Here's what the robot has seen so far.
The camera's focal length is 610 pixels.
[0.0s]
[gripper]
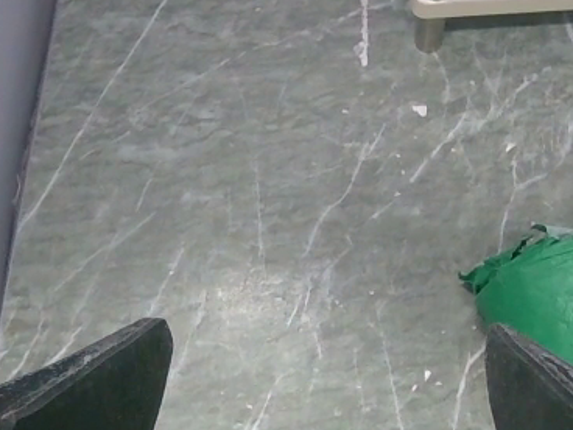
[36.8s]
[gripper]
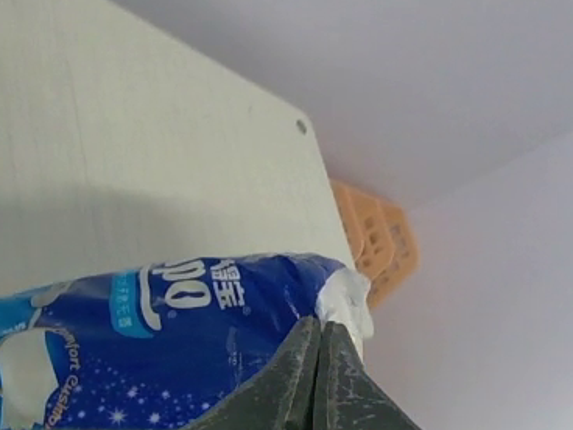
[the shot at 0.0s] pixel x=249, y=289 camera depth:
45.7cm.
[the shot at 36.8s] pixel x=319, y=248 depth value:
43.6cm.
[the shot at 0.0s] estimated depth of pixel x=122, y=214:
49.5cm.
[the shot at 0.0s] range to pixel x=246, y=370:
43.0cm.
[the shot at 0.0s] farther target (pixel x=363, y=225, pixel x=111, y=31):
Pixel x=111, y=31.
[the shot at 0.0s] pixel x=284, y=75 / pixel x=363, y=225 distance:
15.7cm.
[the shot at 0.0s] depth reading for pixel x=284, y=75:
53.8cm.
